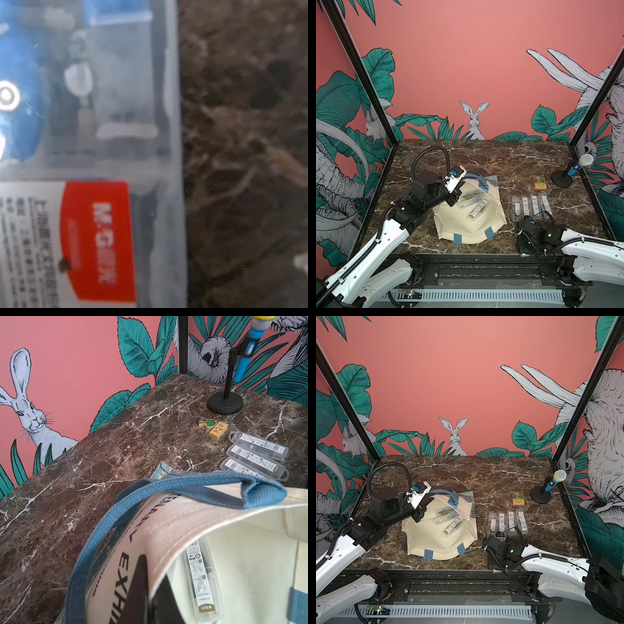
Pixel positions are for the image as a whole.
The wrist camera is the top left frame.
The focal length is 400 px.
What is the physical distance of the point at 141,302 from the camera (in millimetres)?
94

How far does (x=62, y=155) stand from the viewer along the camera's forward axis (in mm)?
81

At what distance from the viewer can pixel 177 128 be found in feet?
0.278

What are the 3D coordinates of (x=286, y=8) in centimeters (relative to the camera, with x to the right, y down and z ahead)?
(2.4, -2.6, 7.8)

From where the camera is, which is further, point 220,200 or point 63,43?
point 220,200

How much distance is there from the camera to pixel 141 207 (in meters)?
0.086

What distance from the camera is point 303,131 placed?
8.8cm

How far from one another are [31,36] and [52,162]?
2.4 cm

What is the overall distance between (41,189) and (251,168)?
44mm

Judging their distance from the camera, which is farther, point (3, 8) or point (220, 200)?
point (220, 200)

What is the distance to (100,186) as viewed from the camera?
83 mm

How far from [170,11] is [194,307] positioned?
0.200ft

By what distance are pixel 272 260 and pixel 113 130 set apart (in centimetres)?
4.6

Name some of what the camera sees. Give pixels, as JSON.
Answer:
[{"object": "clear compass set case", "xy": [67, 89]}]

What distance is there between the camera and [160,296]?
9.4 centimetres

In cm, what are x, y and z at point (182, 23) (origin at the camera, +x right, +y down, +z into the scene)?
(0.5, -2.4, 7.9)

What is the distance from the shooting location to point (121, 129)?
81 mm
